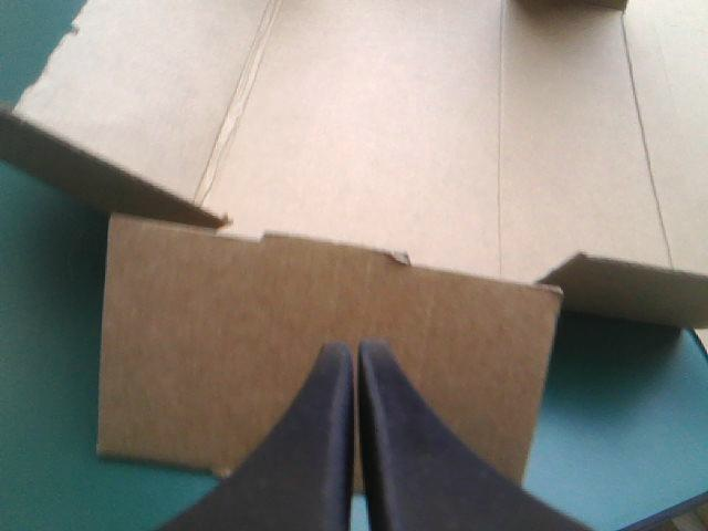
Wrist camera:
What's the camera's distance to point (250, 509)?
62 mm

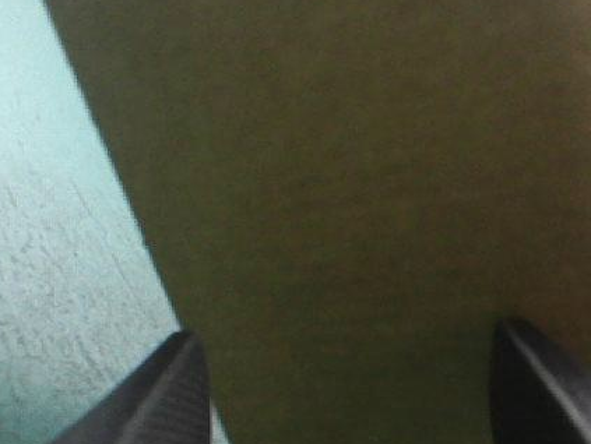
What's the camera's distance to point (3, 10)?
536 mm

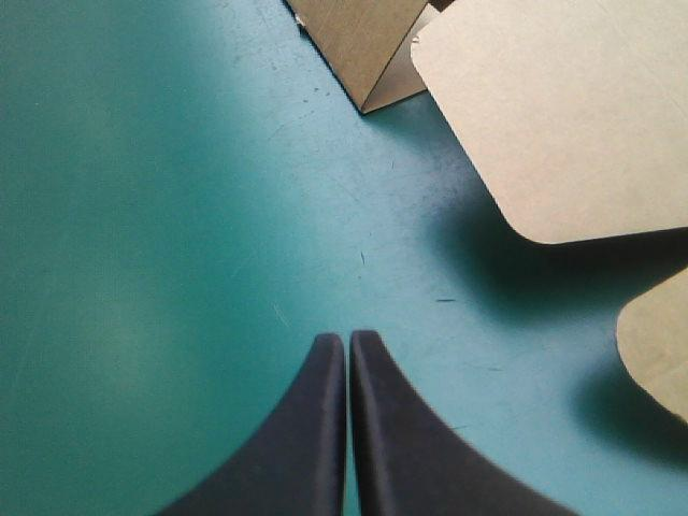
What's the camera's distance to point (188, 459)?
247 mm

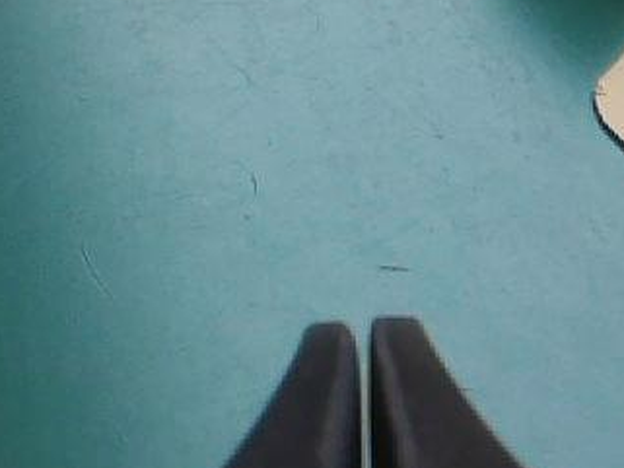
What's the camera's distance to point (346, 200)?
298 mm

